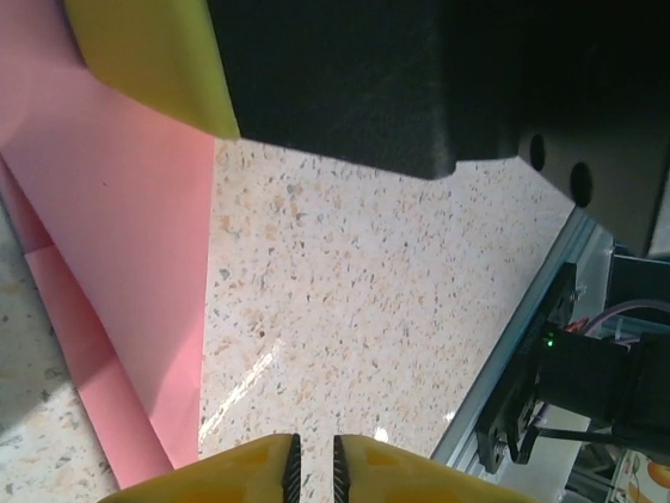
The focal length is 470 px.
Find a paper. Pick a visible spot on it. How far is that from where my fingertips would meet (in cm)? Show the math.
Where the fingertips would meet: at (316, 457), depth: about 9.3 cm
Paper: at (110, 178), depth: about 9.8 cm
Ahead = object depth - fingertip depth = 9.8 - 9.3 = 0.5 cm
Right of the fingertips: about -4.3 cm
Down from the fingertips: about -5.7 cm
Distance = sqrt(ahead^2 + right^2 + down^2) = sqrt(0.5^2 + (-4.3)^2 + (-5.7)^2) = 7.2 cm
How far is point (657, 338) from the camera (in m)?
0.32
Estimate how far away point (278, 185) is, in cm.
13.5
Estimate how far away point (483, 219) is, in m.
0.26
